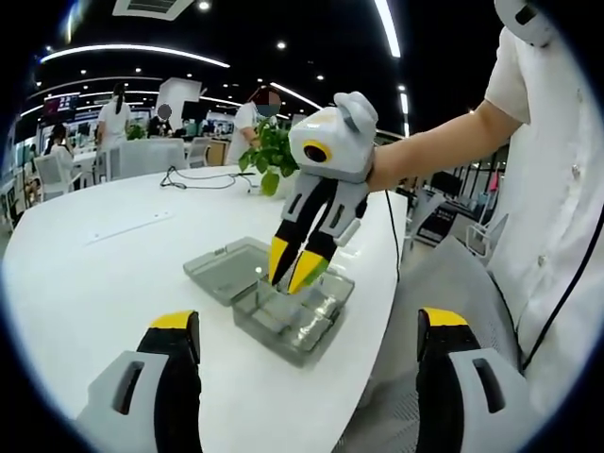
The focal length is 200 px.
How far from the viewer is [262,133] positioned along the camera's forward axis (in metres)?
0.715

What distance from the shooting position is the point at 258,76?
12.907 feet

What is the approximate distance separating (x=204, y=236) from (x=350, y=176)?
1.210 feet

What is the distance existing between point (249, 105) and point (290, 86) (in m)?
4.030

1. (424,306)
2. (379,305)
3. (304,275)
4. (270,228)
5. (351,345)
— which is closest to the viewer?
(304,275)

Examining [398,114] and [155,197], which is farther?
[398,114]

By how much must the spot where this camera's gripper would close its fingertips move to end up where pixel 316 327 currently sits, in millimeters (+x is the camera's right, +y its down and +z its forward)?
(11, 89, 143)

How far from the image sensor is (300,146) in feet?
0.563

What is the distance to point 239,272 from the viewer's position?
30.1 cm

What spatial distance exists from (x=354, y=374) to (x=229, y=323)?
6.97 inches

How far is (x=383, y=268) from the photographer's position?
0.448 m

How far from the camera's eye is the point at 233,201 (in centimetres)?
65.5

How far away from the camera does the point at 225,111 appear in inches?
186.41

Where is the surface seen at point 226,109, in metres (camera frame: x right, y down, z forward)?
(-2.310, -3.390, 4.746)

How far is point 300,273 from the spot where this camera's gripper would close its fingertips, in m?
0.069

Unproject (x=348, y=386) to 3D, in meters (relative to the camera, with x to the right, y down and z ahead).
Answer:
(0.051, 0.192, 0.176)

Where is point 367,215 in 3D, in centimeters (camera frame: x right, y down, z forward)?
(26.0, -4.2, 81.9)

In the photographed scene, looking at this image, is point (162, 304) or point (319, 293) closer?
point (162, 304)

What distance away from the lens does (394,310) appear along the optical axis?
1.109ft

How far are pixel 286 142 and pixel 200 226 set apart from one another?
0.431 m

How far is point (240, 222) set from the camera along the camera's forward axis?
0.520m

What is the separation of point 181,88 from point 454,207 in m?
6.558

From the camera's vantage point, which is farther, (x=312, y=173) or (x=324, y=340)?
(x=324, y=340)

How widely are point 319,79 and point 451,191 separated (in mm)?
3774

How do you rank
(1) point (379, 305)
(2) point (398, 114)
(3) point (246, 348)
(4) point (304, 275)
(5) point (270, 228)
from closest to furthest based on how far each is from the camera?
(4) point (304, 275), (3) point (246, 348), (1) point (379, 305), (5) point (270, 228), (2) point (398, 114)

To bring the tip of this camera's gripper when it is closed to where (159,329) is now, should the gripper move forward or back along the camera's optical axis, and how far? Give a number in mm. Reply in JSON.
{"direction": "back", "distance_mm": 49}

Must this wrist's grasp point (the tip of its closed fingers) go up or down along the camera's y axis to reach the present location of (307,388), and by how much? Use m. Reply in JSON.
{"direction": "down", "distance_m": 0.126}
